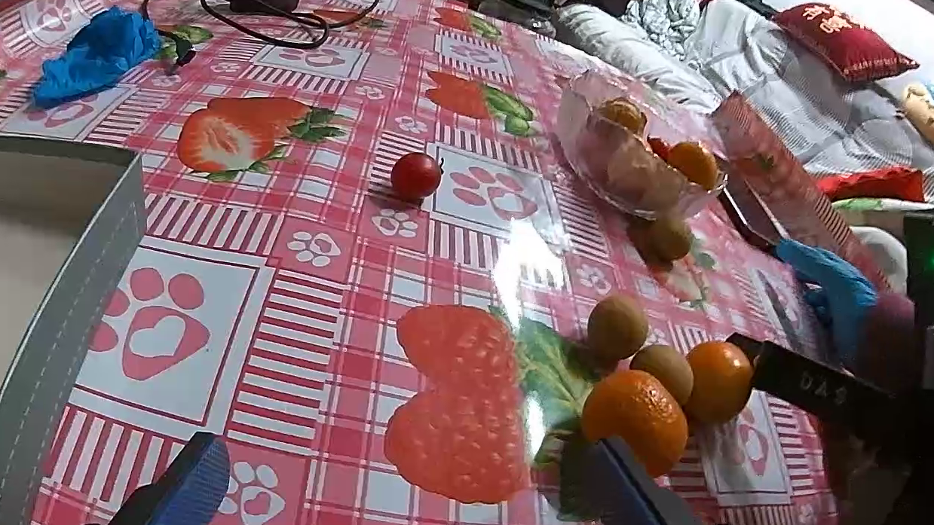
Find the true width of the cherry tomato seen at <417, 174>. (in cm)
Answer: The cherry tomato seen at <417, 174> is roughly 2.2 cm across.
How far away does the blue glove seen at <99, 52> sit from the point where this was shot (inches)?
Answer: Along the camera's viewing axis, the blue glove seen at <99, 52> is 8.6 in out.
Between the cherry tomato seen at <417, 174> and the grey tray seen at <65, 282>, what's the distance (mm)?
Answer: The cherry tomato seen at <417, 174> and the grey tray seen at <65, 282> sit about 145 mm from each other.
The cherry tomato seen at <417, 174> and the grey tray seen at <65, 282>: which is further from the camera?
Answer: In terms of distance to the camera, between the cherry tomato seen at <417, 174> and the grey tray seen at <65, 282> the larger belongs to the cherry tomato.
